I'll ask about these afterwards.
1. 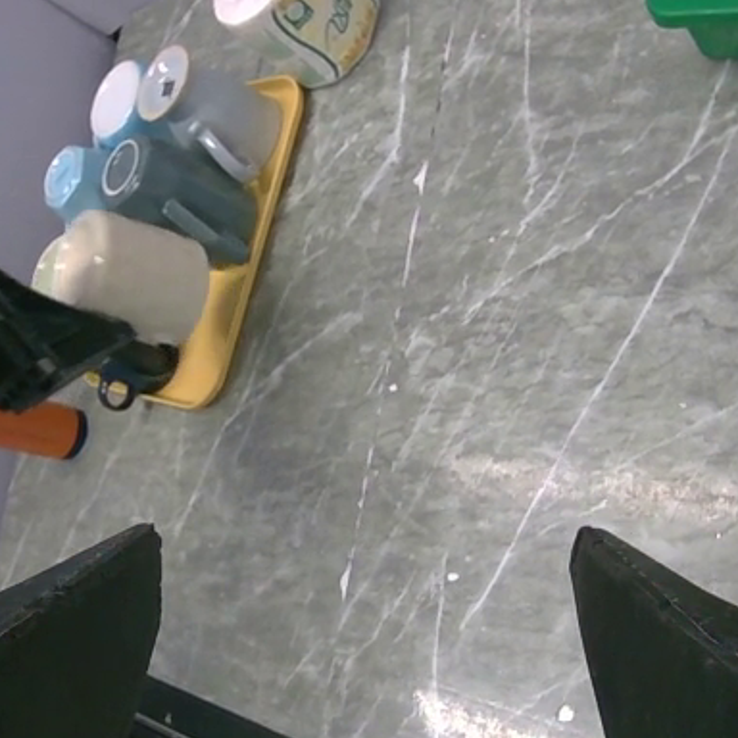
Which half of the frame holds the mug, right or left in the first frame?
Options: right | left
left
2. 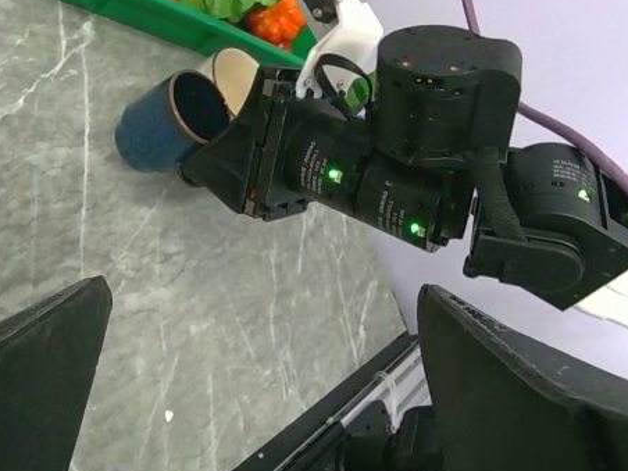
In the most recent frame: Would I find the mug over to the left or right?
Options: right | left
left
